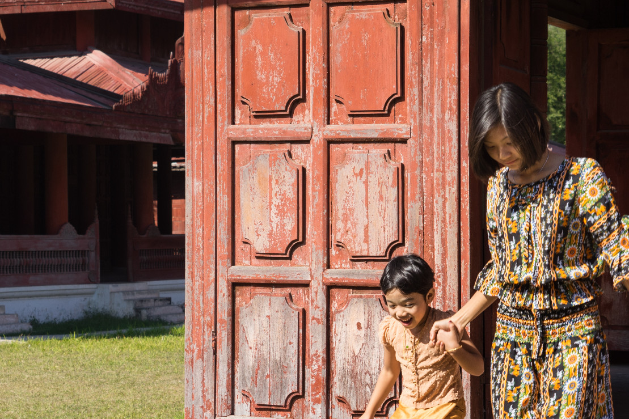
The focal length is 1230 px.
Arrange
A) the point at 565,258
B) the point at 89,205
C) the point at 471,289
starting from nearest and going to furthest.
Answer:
the point at 565,258
the point at 471,289
the point at 89,205

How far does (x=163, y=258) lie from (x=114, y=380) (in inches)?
465

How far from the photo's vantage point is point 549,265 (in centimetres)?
380

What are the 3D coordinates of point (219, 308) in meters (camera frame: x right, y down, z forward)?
(-0.47, 0.48, 6.05)

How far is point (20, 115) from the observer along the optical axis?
1990 centimetres

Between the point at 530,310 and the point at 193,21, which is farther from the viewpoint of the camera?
the point at 193,21

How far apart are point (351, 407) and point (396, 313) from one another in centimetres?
165

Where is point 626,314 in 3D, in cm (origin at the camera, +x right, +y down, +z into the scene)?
(250, 84, 975)

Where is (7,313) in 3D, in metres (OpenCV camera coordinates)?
(-4.90, 1.68, 19.99)

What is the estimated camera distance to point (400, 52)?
5.72 m

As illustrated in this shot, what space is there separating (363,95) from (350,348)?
3.90 ft

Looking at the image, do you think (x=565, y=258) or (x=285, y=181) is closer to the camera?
(x=565, y=258)

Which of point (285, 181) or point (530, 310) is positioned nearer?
point (530, 310)

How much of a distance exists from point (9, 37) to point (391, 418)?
23148 millimetres

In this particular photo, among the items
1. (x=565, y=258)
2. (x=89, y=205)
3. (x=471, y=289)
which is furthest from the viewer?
(x=89, y=205)

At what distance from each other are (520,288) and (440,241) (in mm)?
1688

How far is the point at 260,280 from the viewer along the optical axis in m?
5.96

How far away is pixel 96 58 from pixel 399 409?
2162cm

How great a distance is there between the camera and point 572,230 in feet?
12.5

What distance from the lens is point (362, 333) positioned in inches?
226

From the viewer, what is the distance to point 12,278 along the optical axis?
68.0 ft

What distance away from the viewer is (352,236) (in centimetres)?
578

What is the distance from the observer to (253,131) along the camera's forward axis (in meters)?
6.01
